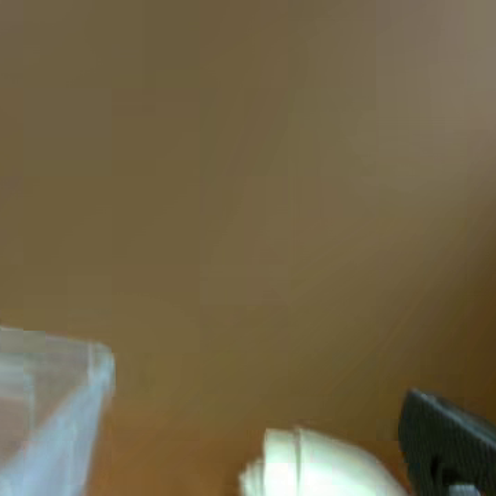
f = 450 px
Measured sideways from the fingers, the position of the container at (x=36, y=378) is 18 centimetres left.
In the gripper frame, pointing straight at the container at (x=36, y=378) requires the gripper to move down.
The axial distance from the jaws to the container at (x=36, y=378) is 31 centimetres.
